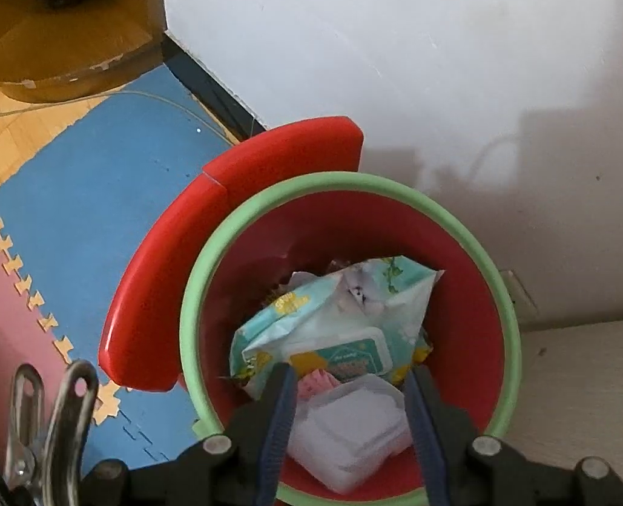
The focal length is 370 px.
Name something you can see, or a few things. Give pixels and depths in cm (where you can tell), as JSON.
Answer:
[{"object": "clear white plastic tray", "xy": [351, 426]}, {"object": "white wall", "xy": [484, 48], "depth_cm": 27.3}, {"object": "pale wooden tabletop", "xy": [605, 441], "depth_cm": 21.3}]

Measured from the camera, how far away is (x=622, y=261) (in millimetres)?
293

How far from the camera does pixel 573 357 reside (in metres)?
0.334

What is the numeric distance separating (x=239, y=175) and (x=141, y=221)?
1.764 ft

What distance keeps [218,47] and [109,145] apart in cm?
33.2

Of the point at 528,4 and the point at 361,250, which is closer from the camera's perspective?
the point at 528,4

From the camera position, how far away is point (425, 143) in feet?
1.382

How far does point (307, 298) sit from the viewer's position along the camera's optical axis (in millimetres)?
306

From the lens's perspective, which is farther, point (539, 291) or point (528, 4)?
point (539, 291)

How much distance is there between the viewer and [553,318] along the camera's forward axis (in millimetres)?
437

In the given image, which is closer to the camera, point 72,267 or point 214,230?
point 214,230

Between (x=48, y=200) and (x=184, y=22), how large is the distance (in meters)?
0.464

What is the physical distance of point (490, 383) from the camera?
10.07 inches

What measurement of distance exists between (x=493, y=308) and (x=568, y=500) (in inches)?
9.21

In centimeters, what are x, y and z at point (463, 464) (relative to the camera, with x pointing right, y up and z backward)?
(3.4, -4.8, -7.0)

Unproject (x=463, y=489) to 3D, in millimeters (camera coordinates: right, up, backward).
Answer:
(32, -50, -63)

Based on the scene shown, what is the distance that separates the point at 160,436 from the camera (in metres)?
0.619

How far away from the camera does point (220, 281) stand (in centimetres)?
26.3
